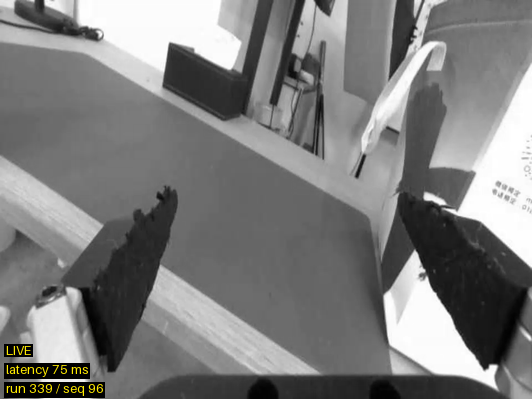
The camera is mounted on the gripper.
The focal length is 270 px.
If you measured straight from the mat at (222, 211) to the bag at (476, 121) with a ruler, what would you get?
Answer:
The distance is about 31.4 centimetres.
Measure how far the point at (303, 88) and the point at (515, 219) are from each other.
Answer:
About 234.6 centimetres, straight-line.
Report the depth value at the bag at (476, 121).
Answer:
24.0 centimetres.
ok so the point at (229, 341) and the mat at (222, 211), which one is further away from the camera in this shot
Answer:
The more distant is the mat at (222, 211).
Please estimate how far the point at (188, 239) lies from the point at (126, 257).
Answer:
roughly 25.5 centimetres
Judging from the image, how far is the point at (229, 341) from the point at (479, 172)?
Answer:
Roughly 25.8 centimetres in a straight line.
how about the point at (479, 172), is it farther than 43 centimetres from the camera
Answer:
Nope.
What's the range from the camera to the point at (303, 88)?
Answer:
Close to 243.3 centimetres.
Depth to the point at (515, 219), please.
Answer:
Looks like 22.2 centimetres.
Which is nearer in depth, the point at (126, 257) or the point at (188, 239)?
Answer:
the point at (126, 257)
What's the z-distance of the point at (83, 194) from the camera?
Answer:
Close to 32.7 centimetres.
